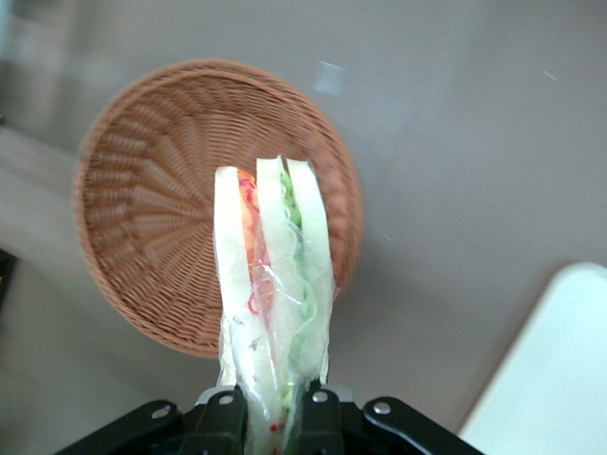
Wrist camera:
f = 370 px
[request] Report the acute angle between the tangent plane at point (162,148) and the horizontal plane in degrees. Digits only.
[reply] 15
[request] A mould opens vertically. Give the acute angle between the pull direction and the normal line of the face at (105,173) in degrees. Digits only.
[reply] 58
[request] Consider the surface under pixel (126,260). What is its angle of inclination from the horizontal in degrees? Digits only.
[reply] 60
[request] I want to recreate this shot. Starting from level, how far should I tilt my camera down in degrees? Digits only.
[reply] 79
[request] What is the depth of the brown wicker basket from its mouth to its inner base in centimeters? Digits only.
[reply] 5.2
